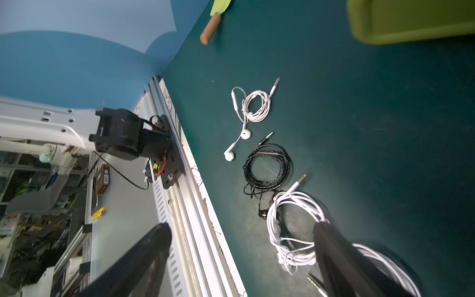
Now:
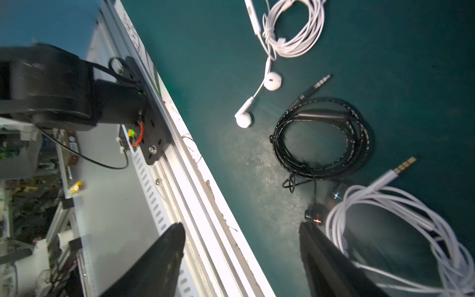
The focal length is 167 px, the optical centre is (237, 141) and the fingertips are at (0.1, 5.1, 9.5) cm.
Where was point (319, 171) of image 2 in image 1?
[267, 186]
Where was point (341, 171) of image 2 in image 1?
[276, 184]
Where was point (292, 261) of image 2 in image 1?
[252, 249]
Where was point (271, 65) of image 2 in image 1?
[245, 125]
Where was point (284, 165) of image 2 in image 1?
[249, 183]
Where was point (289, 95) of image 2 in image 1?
[254, 142]
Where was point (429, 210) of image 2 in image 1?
[314, 203]
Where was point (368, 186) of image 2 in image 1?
[286, 192]
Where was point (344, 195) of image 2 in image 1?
[276, 197]
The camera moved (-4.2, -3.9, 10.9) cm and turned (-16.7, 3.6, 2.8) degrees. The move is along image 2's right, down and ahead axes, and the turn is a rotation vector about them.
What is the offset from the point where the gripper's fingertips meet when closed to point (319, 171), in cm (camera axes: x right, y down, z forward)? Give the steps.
Match in image 1: (267, 186)
Lens distortion: small
With the camera's turn undone = (267, 186) rotated by (16.7, -3.6, -2.8) degrees = (256, 135)
Parallax in x = 256 - 319 = -63 px
Pixels from centre = 256 - 237 = 19 px
Depth = (focal length * move right - pixels from centre * move ahead) / parallax = (167 * (-4.2) - 19 * 10.9) / (-63) = (-701.4 - 207.1) / (-63) = -908.5 / (-63) = 14.4 cm
Right of the camera = (x - centre x) * depth / focal length = (319 - 237) * 14.4 / 167 = 7.1 cm
Down from the camera = (y - centre y) * depth / focal length = (171 - 141) * 14.4 / 167 = 2.6 cm
Offset = (right, down, depth) - fingertips = (7.1, 2.6, 14.4) - (0.1, 5.1, 9.5) = (7.0, -2.5, 4.9) cm
Would closing now pinch that exact spot? no
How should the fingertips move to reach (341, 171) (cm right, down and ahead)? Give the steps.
Match in image 1: (276, 184)
Lens distortion: small
With the camera's turn undone = (276, 184) rotated by (16.7, -3.6, -2.8) degrees = (265, 133)
Parallax in x = 265 - 341 = -76 px
Pixels from centre = 265 - 237 = 28 px
Depth = (focal length * move right - pixels from centre * move ahead) / parallax = (167 * (-4.2) - 28 * 10.9) / (-76) = (-701.4 - 305.2) / (-76) = -1006.6 / (-76) = 13.2 cm
Right of the camera ~ 8.2 cm
Down from the camera ~ 2.2 cm
Offset = (right, down, depth) - fingertips = (8.2, 2.2, 13.2) - (0.1, 5.1, 9.5) = (8.1, -2.9, 3.7) cm
Would closing now pinch that exact spot? no
